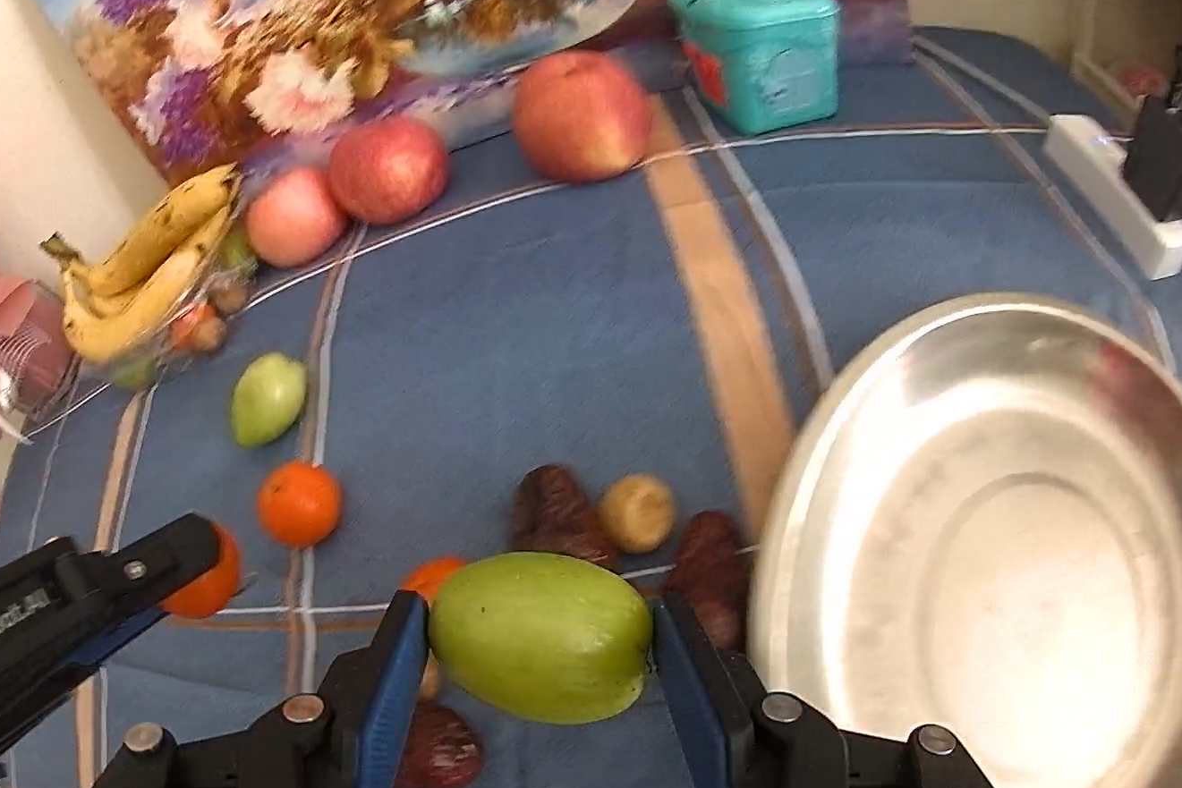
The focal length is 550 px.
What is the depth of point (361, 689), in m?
0.08
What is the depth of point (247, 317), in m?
0.35
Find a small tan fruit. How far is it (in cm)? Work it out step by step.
Location: (639, 509)
Edges: (616, 483), (663, 542)
Apparent span = sqrt((663 - 616)^2 + (542 - 483)^2) = 75 px
True span: about 2.6 cm
Depth = focal length * true span / apparent span = 550 * 2.6 / 75 = 19.1 cm
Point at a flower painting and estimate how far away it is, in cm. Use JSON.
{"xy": [366, 20], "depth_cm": 26.1}
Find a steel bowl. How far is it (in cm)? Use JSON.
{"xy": [938, 512], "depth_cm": 15.9}
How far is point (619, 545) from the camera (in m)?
0.18
